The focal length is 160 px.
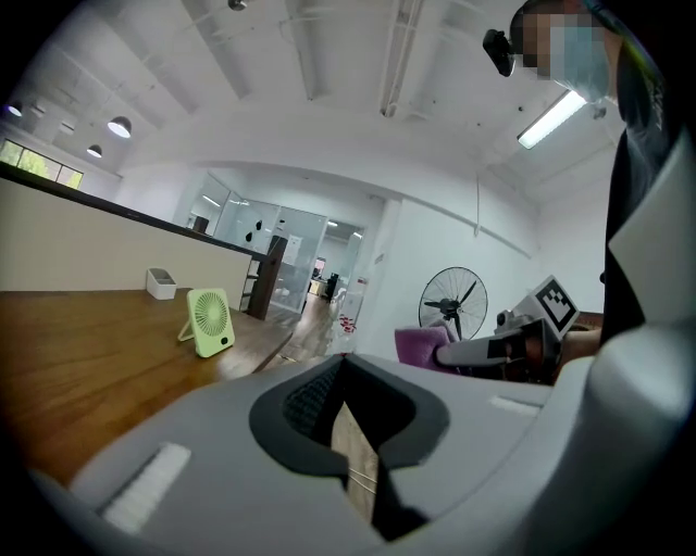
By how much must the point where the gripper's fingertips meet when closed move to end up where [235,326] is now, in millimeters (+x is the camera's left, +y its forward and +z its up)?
(391, 395, -127)

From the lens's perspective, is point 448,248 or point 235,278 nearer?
point 235,278

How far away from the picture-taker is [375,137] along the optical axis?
1.74 metres

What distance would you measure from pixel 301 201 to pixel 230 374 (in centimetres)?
394.4

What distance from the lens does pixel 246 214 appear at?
371.7 cm

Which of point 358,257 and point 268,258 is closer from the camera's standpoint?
point 268,258

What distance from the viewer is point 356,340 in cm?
203.6

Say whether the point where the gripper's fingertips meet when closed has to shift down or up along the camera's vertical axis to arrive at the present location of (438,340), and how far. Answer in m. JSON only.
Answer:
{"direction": "down", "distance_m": 0.020}

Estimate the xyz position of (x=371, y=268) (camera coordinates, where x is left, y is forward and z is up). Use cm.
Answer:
(-47.0, 275.6, 11.6)

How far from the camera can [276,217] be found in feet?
12.19

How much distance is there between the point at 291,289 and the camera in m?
3.70

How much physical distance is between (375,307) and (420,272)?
2.075 feet

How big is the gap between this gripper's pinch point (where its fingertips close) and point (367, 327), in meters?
1.76

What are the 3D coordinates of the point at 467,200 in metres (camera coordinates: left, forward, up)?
(-1.574, 1.693, 0.963)

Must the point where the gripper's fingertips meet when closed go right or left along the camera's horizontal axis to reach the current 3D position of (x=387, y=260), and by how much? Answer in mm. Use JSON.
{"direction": "right", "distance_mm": 479}

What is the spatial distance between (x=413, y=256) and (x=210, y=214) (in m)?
4.24

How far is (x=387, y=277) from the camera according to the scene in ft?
5.64

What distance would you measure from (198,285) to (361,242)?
3197 millimetres

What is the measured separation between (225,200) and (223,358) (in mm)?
4398

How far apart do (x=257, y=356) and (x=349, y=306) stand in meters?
2.43

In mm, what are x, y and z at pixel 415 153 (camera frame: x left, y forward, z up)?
(-933, 1727, 1581)

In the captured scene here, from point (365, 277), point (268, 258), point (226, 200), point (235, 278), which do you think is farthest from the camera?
point (226, 200)

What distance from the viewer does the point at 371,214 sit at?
359.0 cm

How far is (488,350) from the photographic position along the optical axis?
0.12m

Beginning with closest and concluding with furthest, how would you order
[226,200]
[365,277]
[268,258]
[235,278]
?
[235,278] → [268,258] → [365,277] → [226,200]

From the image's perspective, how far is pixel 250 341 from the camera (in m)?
0.45
